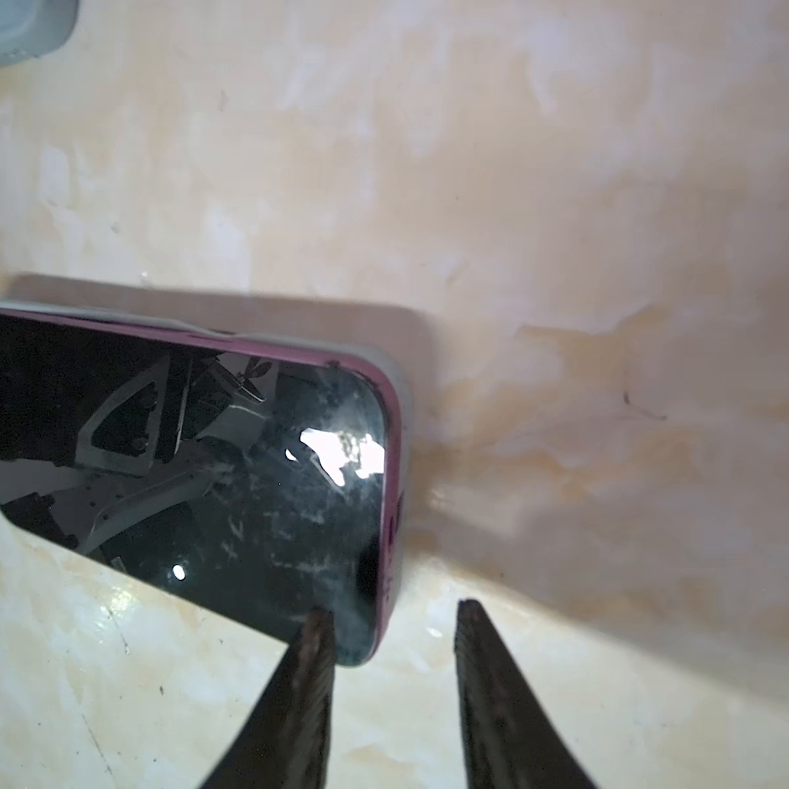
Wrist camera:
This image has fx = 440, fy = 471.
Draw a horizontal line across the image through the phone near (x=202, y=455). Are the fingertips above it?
no
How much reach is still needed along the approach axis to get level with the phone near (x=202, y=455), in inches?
1.2 inches
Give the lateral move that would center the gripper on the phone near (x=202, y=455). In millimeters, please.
47 millimeters to the left
